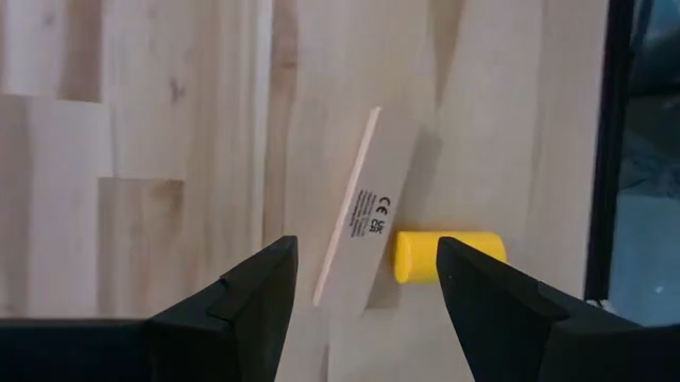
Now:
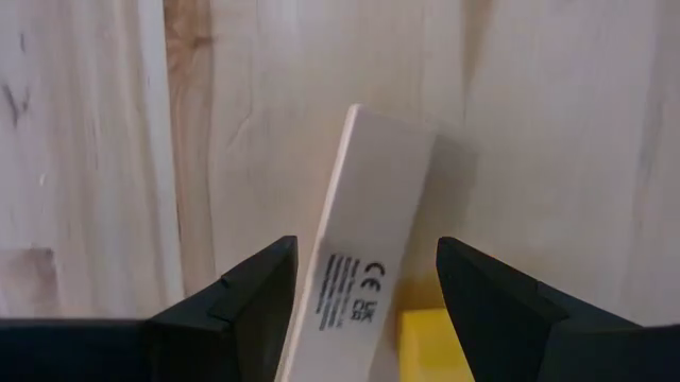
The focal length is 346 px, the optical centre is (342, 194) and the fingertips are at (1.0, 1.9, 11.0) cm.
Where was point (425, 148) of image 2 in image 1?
[414, 135]
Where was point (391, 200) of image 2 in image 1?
[395, 162]
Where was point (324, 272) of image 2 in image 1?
[356, 201]
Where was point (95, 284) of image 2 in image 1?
[207, 208]
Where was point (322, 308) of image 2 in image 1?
[353, 222]
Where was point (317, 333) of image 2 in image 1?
[349, 239]
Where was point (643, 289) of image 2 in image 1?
[537, 232]
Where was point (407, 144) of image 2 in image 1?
[405, 131]
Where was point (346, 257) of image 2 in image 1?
[368, 192]
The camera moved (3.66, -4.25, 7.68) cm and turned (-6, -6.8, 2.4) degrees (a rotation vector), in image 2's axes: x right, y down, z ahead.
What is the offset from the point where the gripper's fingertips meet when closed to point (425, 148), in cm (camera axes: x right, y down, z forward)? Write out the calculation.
In image 1: (414, 135)
Lens distortion: small
Without the rotation = (414, 135) rotated by (6, 6.8, -2.4) degrees = (457, 90)
Disparity in y = 90 - 148 = -58 px
Pixels from centre = 90 - 194 = -104 px
Depth = (focal length * move down - pixels from centre * move ahead) / disparity = (346 * (-4.25) - (-104) * 7.68) / (-58) = (-1470.5 - (-798.72)) / (-58) = -671.78 / (-58) = 11.6 cm
Right of the camera = (x - centre x) * depth / focal length = (425 - 342) * 11.6 / 346 = 2.8 cm
Down from the camera = (y - centre y) * depth / focal length = (148 - 194) * 11.6 / 346 = -1.5 cm
From the fingertips = (right, down, depth) - fingertips = (2.8, -1.5, 11.6) - (1.0, 1.9, 11.0) = (1.8, -3.4, 0.6) cm
Between the fingers? no
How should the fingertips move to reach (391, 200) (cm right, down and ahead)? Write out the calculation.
In image 1: (395, 162)
Lens distortion: small
Without the rotation = (395, 162) rotated by (6, 6.8, -2.4) degrees = (437, 120)
Disparity in y = 120 - 200 = -80 px
Pixels from centre = 120 - 194 = -74 px
Depth = (focal length * move down - pixels from centre * move ahead) / disparity = (346 * (-4.25) - (-74) * 7.68) / (-80) = (-1470.5 - (-568.32)) / (-80) = -902.18 / (-80) = 11.3 cm
Right of the camera = (x - centre x) * depth / focal length = (391 - 342) * 11.3 / 346 = 1.6 cm
Down from the camera = (y - centre y) * depth / focal length = (200 - 194) * 11.3 / 346 = 0.2 cm
From the fingertips = (right, down, depth) - fingertips = (1.6, 0.2, 11.3) - (1.0, 1.9, 11.0) = (0.6, -1.7, 0.3) cm
Between the fingers? maybe
